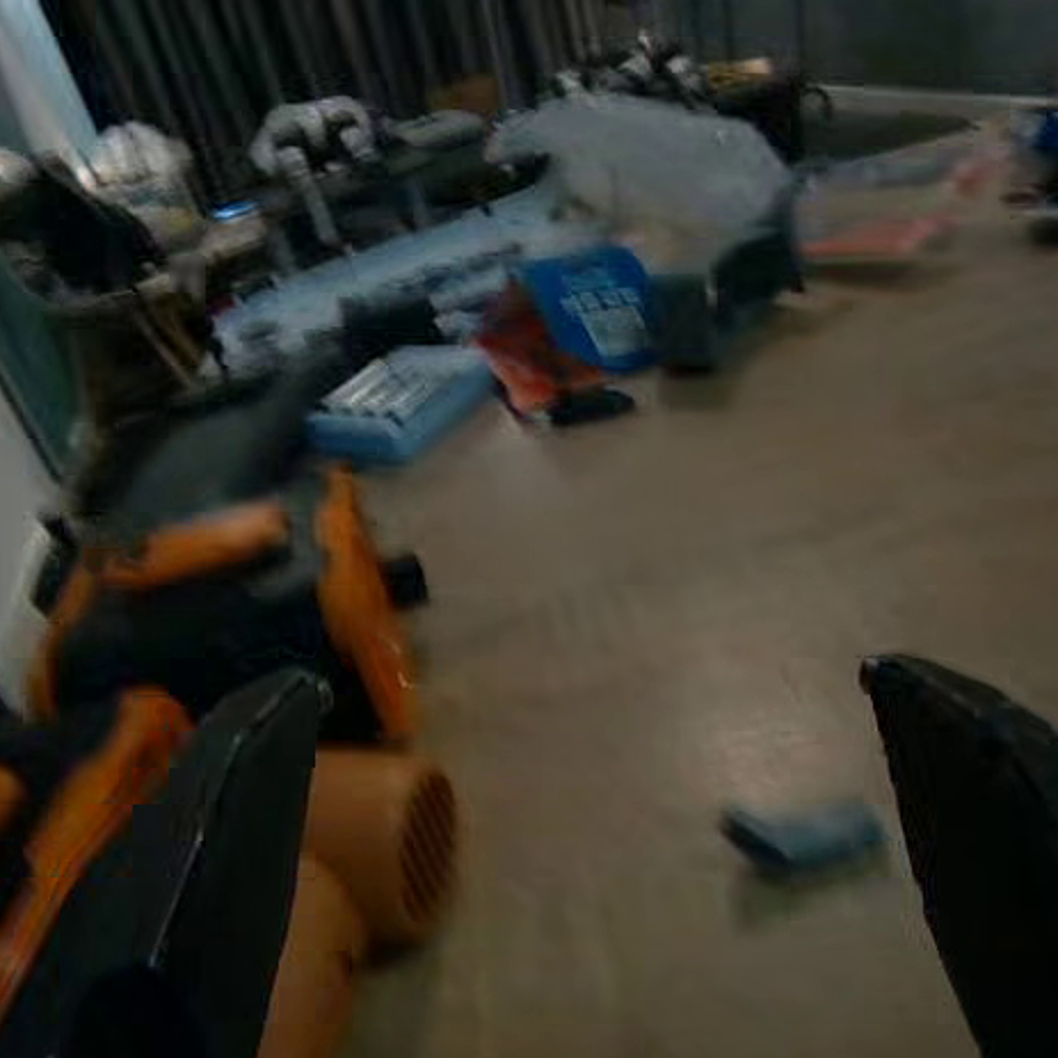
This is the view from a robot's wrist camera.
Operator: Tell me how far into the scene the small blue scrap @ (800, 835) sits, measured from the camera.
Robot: Its depth is about 216 mm.
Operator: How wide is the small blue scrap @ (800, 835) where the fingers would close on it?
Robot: It measures about 16 mm.
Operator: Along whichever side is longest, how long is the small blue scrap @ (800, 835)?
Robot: Approximately 36 mm.
